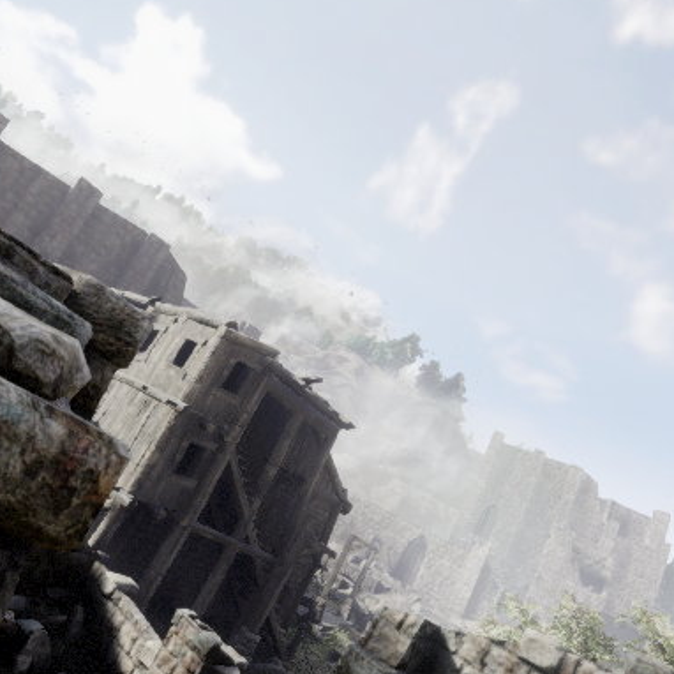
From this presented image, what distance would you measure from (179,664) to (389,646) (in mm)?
5148

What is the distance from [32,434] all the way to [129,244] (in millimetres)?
30547

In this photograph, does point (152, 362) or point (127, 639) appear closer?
point (127, 639)

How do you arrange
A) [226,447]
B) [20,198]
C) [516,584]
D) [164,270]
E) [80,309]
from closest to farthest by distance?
1. [80,309]
2. [226,447]
3. [20,198]
4. [164,270]
5. [516,584]

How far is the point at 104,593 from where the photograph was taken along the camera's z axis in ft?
46.4

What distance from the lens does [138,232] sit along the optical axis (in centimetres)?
3063

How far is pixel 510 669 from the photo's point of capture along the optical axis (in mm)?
8819

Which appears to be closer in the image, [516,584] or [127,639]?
[127,639]

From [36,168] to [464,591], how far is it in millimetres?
40212

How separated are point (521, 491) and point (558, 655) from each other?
59.3m

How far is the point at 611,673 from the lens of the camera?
26.7 ft

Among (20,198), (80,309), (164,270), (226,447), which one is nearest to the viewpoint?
(80,309)

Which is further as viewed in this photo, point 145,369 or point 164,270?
point 164,270

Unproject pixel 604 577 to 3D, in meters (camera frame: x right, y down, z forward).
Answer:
(25.20, 22.65, 52.88)

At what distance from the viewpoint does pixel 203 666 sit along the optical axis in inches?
447

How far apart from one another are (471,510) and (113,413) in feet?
178

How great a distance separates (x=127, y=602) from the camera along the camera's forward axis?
1390 centimetres

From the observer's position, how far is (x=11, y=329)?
2.30 m

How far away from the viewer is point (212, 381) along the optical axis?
57.2ft

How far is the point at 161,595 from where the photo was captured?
64.2 ft

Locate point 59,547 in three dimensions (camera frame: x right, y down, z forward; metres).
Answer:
(-1.07, 0.81, 2.22)

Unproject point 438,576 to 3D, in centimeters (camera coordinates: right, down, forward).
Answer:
(806, 1884, 4466)

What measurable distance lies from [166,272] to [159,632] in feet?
63.4
